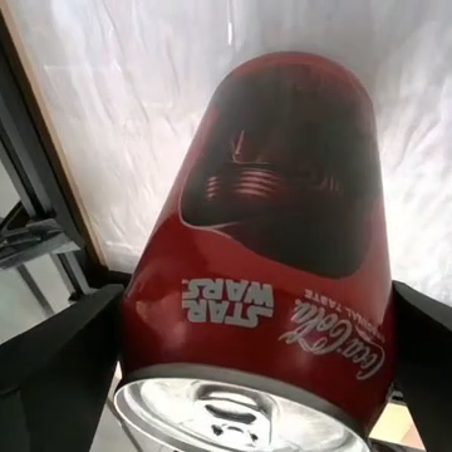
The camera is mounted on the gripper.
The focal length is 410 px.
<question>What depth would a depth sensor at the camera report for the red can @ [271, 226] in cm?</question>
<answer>8.6 cm.</answer>
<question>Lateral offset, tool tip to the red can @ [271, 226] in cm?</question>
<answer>Right: 0.4 cm.</answer>
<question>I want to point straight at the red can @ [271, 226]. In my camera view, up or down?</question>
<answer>Up.</answer>
